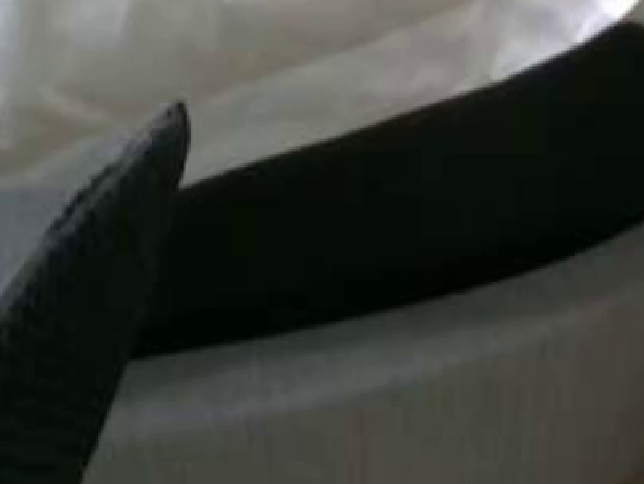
What depth would a depth sensor at the camera report for pixel (201, 239)?
Answer:
47.4 centimeters from the camera.
Identify the one closer to the camera: pixel (104, 24) or pixel (223, 201).
Answer:
Pixel (104, 24) is closest.
Is the distance from the camera to pixel (465, 451) greater than the distance to pixel (205, 153)? Yes or no?
Answer:
yes
How far away does pixel (301, 419) sit from the point where this was shot?
Answer:
Somewhere near 51.3 centimeters.
Quick one: depth of pixel (223, 255)?
Answer:
That's 48.3 centimeters.
How far does pixel (223, 201) sit from pixel (465, 451)?
Answer:
Roughly 21.5 centimeters in a straight line.
